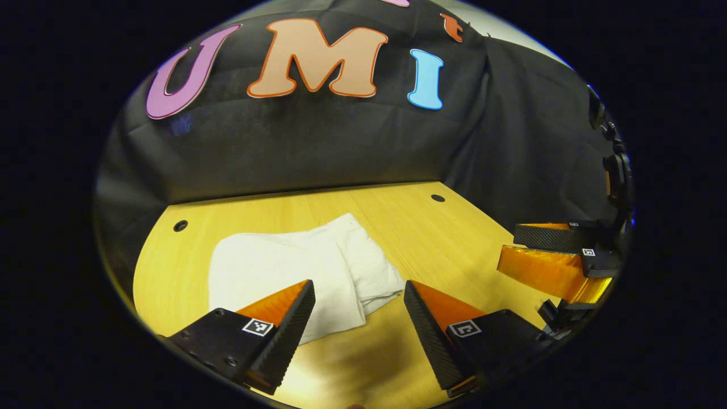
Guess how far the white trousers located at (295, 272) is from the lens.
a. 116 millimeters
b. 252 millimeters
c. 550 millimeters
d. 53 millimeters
b
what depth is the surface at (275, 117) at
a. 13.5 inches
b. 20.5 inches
a
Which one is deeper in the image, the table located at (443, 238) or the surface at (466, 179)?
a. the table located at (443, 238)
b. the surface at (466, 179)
b
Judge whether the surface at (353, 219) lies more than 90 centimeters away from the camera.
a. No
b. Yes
a
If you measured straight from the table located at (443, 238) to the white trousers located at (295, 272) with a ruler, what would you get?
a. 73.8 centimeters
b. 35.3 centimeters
b
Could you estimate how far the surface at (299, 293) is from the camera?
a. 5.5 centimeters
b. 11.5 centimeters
b
